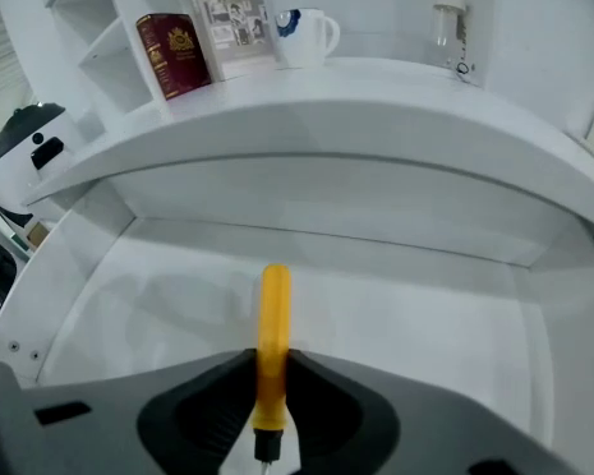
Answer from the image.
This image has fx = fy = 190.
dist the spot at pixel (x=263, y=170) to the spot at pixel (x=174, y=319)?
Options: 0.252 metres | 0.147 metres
0.147 metres
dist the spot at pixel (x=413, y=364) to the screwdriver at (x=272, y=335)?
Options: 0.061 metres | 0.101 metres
0.101 metres
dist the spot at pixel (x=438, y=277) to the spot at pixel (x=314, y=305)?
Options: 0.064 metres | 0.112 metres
0.112 metres
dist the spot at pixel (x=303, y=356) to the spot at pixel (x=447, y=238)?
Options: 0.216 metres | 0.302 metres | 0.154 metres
0.154 metres
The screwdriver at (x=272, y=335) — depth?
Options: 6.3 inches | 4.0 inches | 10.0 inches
4.0 inches
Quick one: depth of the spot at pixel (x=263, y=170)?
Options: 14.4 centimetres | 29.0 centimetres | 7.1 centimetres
14.4 centimetres
